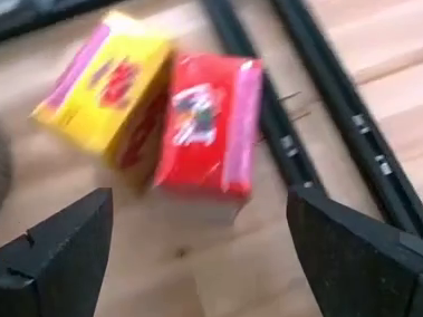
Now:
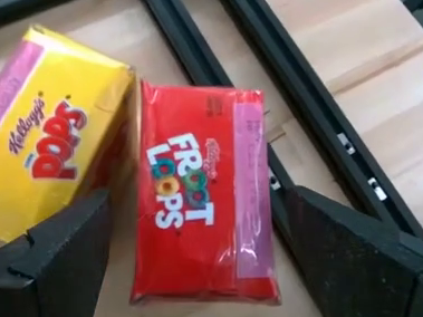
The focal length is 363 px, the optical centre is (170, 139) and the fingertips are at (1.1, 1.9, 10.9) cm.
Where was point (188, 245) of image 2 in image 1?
[193, 156]
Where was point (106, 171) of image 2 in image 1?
[152, 120]
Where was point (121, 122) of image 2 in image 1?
[161, 80]
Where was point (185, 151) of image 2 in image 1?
[200, 96]
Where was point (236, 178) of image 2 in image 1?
[232, 115]
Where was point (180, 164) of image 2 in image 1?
[195, 105]
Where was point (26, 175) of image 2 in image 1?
[95, 106]
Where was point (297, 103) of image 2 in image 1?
[322, 87]
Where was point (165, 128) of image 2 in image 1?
[188, 81]
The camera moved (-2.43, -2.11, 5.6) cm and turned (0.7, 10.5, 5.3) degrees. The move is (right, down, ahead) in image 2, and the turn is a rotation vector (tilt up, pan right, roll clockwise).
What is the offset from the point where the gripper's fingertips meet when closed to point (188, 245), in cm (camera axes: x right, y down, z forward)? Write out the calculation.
Match in image 1: (193, 156)
Lens distortion: small
Corrected for the turn = (193, 156) rotated by (-0.7, -10.5, -5.3) degrees = (128, 161)
Shift in y = 161 - 245 = -84 px
Pixels from centre = 161 - 139 = 22 px
Depth = (focal length * move down - pixels from centre * move ahead) / shift = (363 * (-2.11) - 22 * 5.6) / (-84) = (-765.93 - 123.2) / (-84) = -889.13 / (-84) = 10.6 cm
Right of the camera = (x - centre x) * depth / focal length = (188 - 170) * 10.6 / 363 = 0.5 cm
Down from the camera = (y - centre y) * depth / focal length = (245 - 139) * 10.6 / 363 = 3.1 cm
From the fingertips = (right, down, depth) - fingertips = (0.5, 3.1, 10.6) - (1.1, 1.9, 10.9) = (-0.6, 1.2, -0.3) cm
Between the fingers? maybe
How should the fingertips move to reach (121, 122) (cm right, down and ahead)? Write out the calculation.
Match in image 1: (161, 80)
Lens distortion: small
Corrected for the turn = (161, 80) rotated by (-0.7, -10.5, -5.3) degrees = (88, 87)
Shift in y = 87 - 122 = -35 px
Pixels from centre = 87 - 139 = -52 px
Depth = (focal length * move down - pixels from centre * move ahead) / shift = (363 * (-2.11) - (-52) * 5.6) / (-35) = (-765.93 - (-291.2)) / (-35) = -474.73 / (-35) = 13.6 cm
Right of the camera = (x - centre x) * depth / focal length = (121 - 170) * 13.6 / 363 = -1.8 cm
Down from the camera = (y - centre y) * depth / focal length = (122 - 139) * 13.6 / 363 = -0.6 cm
From the fingertips = (right, down, depth) - fingertips = (-1.8, -0.6, 13.6) - (1.1, 1.9, 10.9) = (-2.9, -2.5, 2.7) cm
Between the fingers? no
